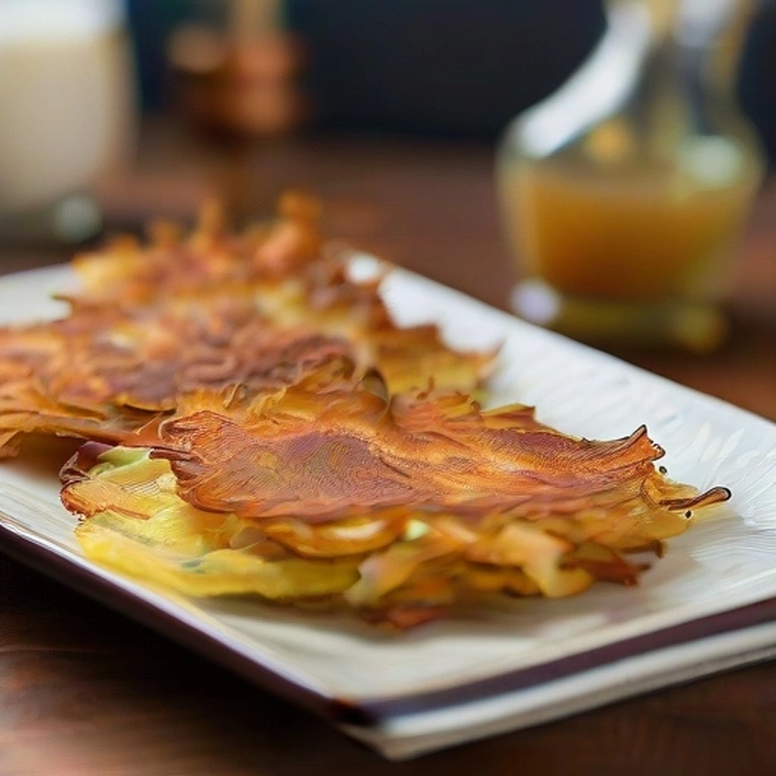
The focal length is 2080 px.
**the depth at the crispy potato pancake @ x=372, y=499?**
32.6 cm.

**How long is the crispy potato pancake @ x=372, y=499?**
10.5 cm.

